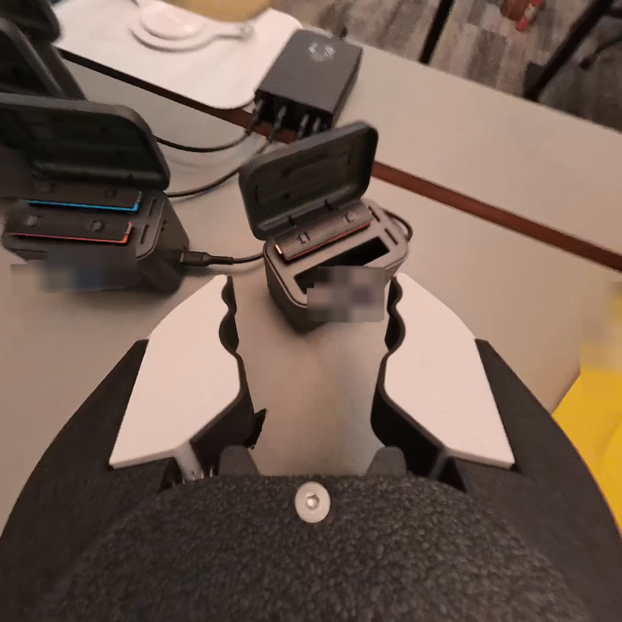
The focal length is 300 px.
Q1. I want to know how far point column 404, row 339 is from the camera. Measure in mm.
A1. 89 millimeters

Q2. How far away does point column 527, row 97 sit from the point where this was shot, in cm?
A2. 136.8 centimeters

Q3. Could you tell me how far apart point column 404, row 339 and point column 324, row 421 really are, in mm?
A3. 108 millimeters

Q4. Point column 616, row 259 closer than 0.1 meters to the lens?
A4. no

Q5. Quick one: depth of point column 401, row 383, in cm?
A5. 7.6 centimeters

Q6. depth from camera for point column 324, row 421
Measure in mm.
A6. 179 millimeters

